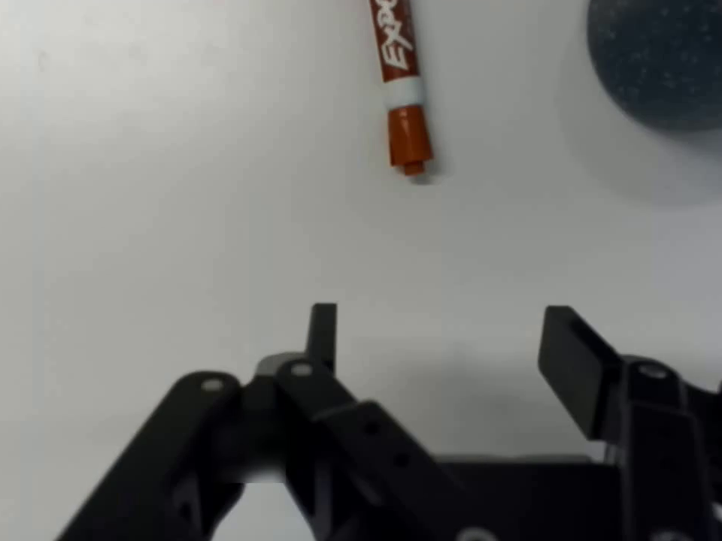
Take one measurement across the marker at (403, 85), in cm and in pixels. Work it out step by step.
Physical span ≈ 1.7 cm
Edge pixels: (384, 88), (423, 83)
Apparent span = sqrt((423 - 384)^2 + (88 - 83)^2) = 39 px
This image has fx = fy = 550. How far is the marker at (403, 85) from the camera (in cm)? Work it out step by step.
Distance = focal length * physical span / apparent span = 550 * 1.7 / 39 = 24.0 cm
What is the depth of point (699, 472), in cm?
8.5
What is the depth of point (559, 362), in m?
0.152
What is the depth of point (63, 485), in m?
0.263
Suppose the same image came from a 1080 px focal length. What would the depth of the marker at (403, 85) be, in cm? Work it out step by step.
Distance = focal length * physical span / apparent span = 1080 * 1.7 / 39 = 47.1 cm
